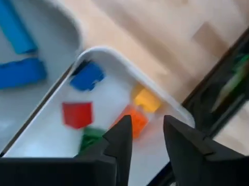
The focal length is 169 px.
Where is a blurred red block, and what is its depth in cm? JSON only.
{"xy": [77, 115], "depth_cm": 21.9}
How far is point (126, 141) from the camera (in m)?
0.076
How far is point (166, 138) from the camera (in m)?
0.098
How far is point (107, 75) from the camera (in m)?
0.222
